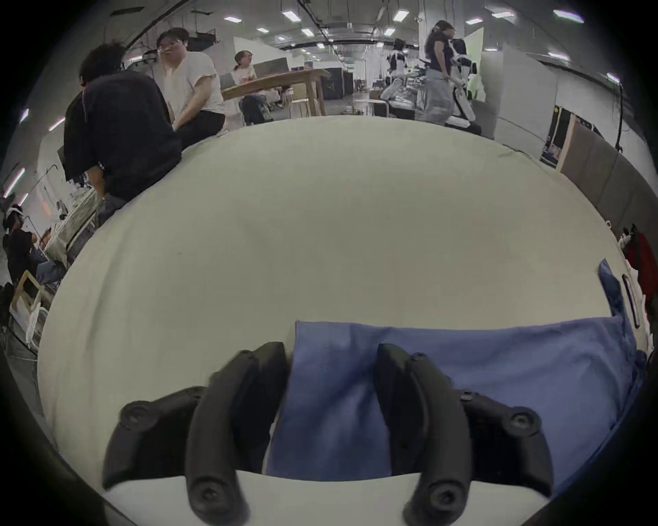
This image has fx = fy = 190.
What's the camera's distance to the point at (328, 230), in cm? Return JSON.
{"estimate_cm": 18.1}

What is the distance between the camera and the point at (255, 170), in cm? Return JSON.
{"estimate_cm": 29.6}

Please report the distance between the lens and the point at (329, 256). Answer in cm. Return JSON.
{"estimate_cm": 16.1}

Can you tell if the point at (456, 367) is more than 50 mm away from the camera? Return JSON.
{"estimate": true}

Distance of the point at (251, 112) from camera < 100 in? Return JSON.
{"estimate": true}

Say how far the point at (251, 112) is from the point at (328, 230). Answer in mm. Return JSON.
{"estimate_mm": 2378}

